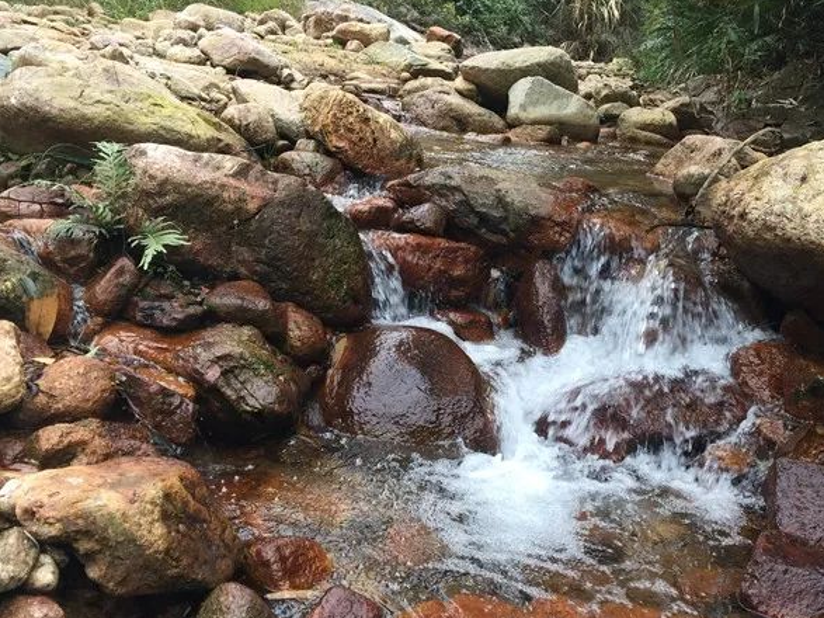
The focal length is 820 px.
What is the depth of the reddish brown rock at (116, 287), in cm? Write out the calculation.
Opposite edges: (89, 311), (137, 266)
Physical size ≈ 32.6 cm
Apparent size = sqrt((137 - 89)^2 + (311 - 266)^2) = 66 px
Distance from the camera = focal length * physical size / apparent size = 820 * 32.6 / 66 = 405.0 cm
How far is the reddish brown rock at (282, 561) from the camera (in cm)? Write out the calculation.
Opposite edges: (243, 565), (333, 565)
Physical size ≈ 33.0 cm
Apparent size = 333 - 243 = 90 px
Distance from the camera = focal length * physical size / apparent size = 820 * 33.0 / 90 = 300.7 cm
